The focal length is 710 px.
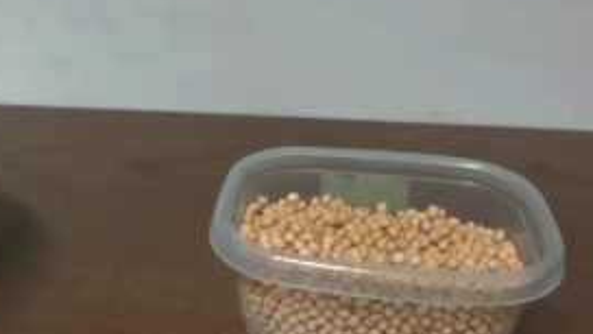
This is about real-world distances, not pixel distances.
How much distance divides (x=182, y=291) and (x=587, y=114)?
0.396 m

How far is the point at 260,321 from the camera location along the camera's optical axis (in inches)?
13.47

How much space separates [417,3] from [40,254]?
352mm

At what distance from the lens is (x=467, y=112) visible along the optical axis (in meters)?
0.626

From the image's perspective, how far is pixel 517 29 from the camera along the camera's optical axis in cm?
59.5

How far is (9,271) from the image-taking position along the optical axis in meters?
0.405

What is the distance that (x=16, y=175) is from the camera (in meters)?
0.512

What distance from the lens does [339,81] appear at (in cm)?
61.6

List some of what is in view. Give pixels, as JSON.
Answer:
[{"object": "clear plastic tub", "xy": [389, 263]}]

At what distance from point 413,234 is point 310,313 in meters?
0.082

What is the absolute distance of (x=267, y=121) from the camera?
61.9cm

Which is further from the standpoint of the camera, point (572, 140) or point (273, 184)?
point (572, 140)

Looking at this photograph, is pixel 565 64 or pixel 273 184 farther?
pixel 565 64

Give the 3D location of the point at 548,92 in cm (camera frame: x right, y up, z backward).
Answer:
(20.4, 6.0, -61.7)

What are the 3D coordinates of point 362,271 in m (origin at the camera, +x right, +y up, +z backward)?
(0.027, -0.044, -0.301)

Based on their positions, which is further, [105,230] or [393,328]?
[105,230]

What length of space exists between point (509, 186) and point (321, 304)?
12.8 cm

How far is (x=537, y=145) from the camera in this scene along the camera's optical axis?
0.601m
